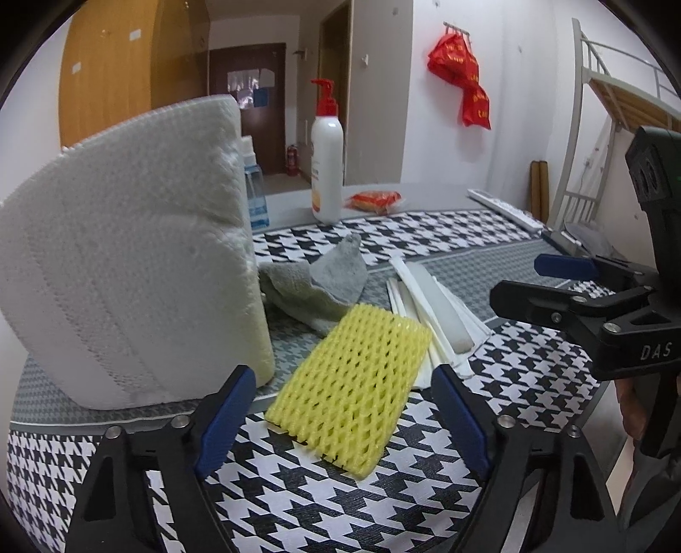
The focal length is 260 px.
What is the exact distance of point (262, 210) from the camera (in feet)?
1.110

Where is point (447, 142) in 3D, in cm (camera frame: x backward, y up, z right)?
(-126.9, 91.1, 62.4)

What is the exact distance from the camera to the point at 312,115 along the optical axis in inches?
94.81

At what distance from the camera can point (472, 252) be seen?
1.013 feet

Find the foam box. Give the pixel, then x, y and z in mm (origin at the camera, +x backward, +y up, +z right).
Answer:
(131, 277), at (-83, 8, -87)

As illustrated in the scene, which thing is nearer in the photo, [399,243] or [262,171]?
[399,243]

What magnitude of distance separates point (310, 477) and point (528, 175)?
2.480m

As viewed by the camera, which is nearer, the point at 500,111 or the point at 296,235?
the point at 296,235

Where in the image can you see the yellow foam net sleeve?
(350, 383)

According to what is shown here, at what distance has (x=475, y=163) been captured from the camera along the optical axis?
55.74 inches

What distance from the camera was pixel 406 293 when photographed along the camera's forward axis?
0.785ft

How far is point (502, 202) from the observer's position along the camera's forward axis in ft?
1.480

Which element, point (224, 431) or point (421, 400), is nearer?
point (224, 431)

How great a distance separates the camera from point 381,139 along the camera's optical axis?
1408mm

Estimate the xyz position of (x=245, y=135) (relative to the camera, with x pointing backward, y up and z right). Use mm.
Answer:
(-2929, 2203, -1333)

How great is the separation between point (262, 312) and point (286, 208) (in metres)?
0.304

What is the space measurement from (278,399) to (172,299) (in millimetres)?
83

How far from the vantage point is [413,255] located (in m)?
0.295

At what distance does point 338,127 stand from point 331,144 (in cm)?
2.6
